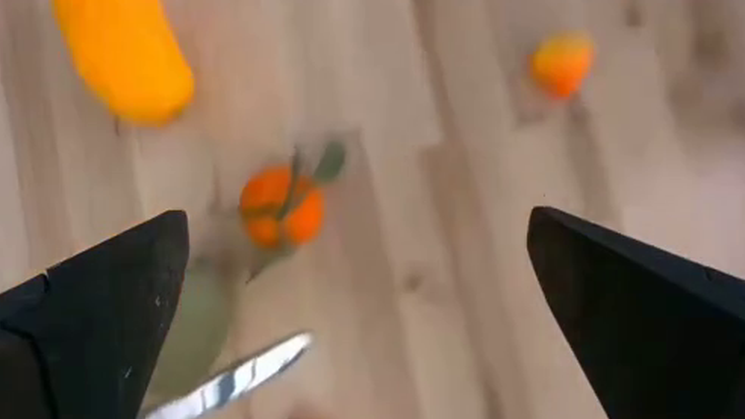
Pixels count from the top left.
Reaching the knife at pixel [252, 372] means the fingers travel 5.1 centimetres to the left, 15.5 centimetres down and 11.5 centimetres forward.
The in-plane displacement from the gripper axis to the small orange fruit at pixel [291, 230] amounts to 2.7 centimetres to the left and 7.1 centimetres down.
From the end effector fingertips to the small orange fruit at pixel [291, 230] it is 14.6 centimetres.
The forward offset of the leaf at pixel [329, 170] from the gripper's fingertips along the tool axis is 16.5 centimetres.
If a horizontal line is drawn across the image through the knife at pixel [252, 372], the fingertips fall above it.
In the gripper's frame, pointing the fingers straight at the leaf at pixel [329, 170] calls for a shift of 0.8 centimetres to the left and 5.4 centimetres down.
